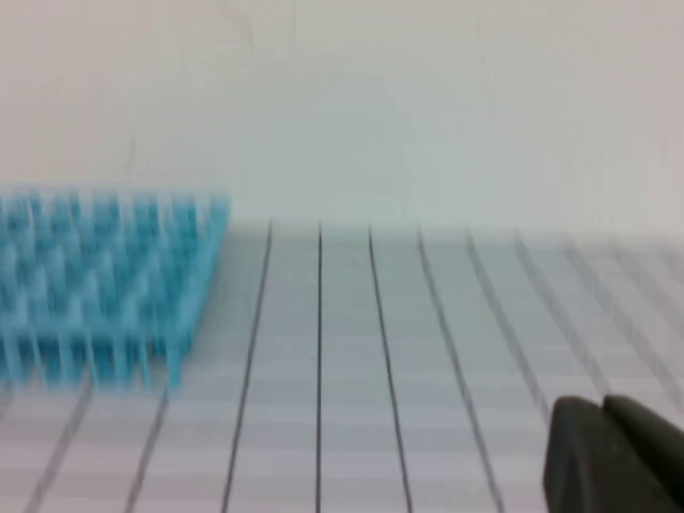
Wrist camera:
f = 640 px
* **measured distance pixel (x=333, y=359) to the rack near (x=108, y=278):** 18 cm.
* **depth at pixel (x=483, y=191):** 71 cm.
* **spatial distance pixel (x=423, y=374) to pixel (x=483, y=191):** 29 cm.
* **viewer distance to the rack near (x=108, y=278):** 47 cm.
* **Distance (pixel (x=649, y=148), pixel (x=592, y=304)):** 21 cm.
